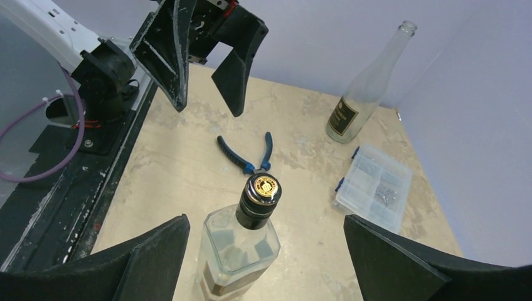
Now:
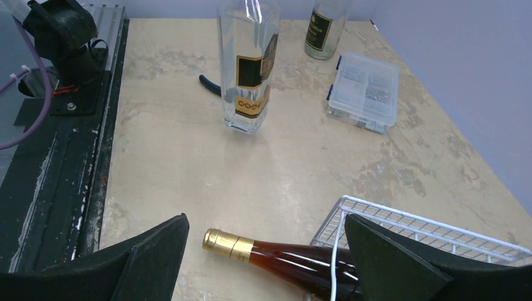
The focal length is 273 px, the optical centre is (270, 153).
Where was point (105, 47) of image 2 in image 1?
[137, 86]
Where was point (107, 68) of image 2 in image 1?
[133, 108]
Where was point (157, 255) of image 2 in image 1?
on the gripper
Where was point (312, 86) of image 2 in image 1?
[324, 170]
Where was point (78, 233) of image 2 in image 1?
hidden
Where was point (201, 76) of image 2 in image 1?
[219, 138]
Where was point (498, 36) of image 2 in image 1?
[516, 174]
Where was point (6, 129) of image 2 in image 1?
[20, 154]
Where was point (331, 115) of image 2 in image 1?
[336, 207]
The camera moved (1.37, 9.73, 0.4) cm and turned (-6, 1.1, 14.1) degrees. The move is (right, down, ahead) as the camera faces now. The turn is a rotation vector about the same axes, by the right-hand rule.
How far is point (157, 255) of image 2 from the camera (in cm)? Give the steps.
In image 1: it moves with the camera, so can't triangulate
Depth ≈ 10.3 cm
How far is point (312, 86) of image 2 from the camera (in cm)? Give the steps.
In image 1: (324, 170)
Lens distortion: small
Without the rotation = (324, 170) rotated by (6, -1.1, -14.1) degrees = (318, 129)
Disparity in y = 129 - 86 = 43 px
Pixels from centre = 129 - 153 = -24 px
Depth = (focal length * move down - pixels from centre * move ahead) / disparity = (273 * 9.73 - (-24) * 0.4) / 43 = (2656.29 - (-9.6)) / 43 = 2665.89 / 43 = 62.0 cm
